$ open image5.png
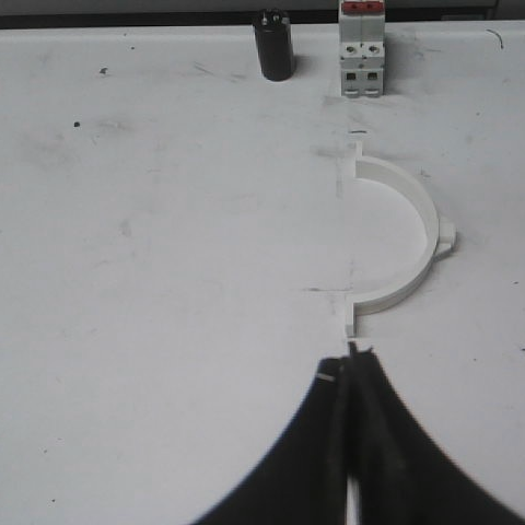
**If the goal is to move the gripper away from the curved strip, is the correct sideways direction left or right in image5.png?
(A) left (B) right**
A

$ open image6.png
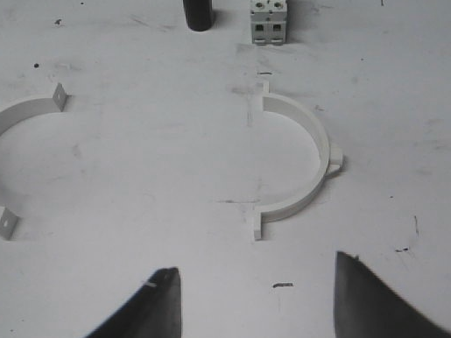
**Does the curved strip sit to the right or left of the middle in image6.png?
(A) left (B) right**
A

